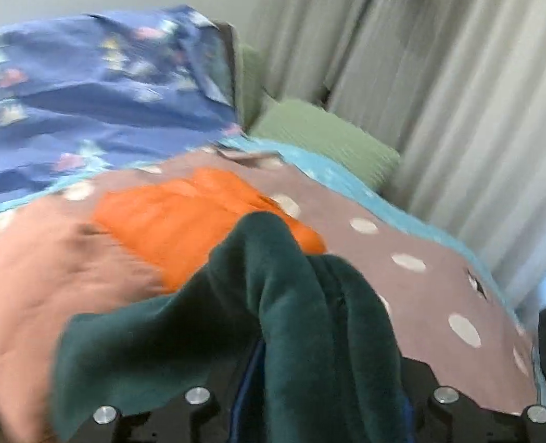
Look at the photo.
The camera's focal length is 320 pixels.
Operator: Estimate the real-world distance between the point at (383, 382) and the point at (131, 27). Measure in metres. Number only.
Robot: 1.127
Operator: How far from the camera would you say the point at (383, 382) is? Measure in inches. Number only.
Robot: 3.1
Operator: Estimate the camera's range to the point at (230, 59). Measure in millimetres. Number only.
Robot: 1154
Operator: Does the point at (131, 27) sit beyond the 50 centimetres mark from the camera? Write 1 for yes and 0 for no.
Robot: 1
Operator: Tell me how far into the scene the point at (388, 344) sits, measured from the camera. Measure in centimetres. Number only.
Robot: 8.8
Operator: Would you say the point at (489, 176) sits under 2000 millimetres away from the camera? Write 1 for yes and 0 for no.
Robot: 1
